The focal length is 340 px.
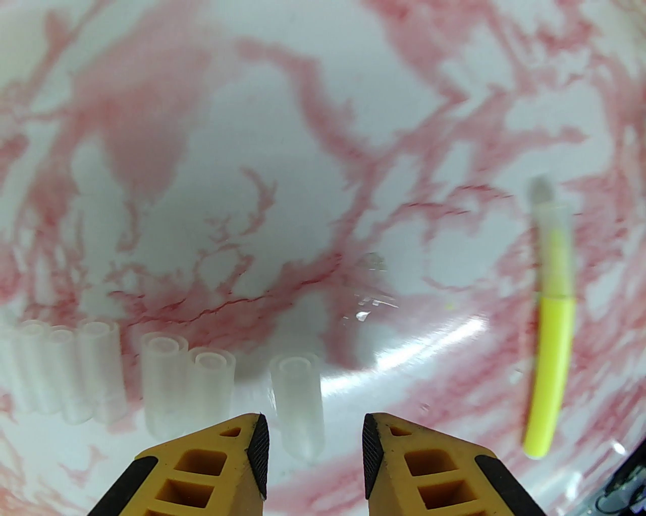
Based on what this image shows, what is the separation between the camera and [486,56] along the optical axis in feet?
0.301

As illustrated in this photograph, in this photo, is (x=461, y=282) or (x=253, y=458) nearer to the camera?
(x=253, y=458)

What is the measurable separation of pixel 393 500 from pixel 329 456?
72 mm

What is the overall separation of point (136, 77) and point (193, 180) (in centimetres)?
4.0

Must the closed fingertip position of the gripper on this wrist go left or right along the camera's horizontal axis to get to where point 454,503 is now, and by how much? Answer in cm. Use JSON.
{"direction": "right", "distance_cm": 3.6}

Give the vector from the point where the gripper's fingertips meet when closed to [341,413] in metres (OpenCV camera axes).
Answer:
(0.015, 0.010, 0.023)

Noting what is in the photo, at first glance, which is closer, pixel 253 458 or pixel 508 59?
pixel 253 458

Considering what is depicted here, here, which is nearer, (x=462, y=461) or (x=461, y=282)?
(x=462, y=461)

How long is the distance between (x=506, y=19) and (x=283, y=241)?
122 millimetres

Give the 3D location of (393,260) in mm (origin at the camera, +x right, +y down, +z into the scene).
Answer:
(24, 0, 104)

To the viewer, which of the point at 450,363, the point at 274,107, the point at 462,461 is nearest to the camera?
the point at 462,461

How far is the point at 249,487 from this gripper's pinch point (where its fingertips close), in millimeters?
30

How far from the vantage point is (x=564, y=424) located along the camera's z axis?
139mm

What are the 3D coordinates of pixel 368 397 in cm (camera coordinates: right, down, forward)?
(1.9, 4.9, 11.4)

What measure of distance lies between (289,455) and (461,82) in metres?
0.149

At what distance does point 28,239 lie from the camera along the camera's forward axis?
8.8 centimetres

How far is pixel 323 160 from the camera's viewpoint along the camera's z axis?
3.74 inches

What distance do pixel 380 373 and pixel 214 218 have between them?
0.075 m

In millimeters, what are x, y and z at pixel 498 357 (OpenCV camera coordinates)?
(74, 39, 118)

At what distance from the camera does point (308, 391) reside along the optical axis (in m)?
0.111

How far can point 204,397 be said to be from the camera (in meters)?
0.107

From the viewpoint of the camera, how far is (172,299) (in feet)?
0.325

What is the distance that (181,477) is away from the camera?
56 mm

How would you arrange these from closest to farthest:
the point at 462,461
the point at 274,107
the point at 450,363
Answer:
the point at 462,461
the point at 274,107
the point at 450,363

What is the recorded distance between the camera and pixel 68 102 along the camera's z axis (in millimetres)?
80

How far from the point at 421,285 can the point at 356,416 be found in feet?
0.174

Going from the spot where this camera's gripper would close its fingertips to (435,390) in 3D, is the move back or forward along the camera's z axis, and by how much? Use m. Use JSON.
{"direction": "forward", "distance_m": 0.025}
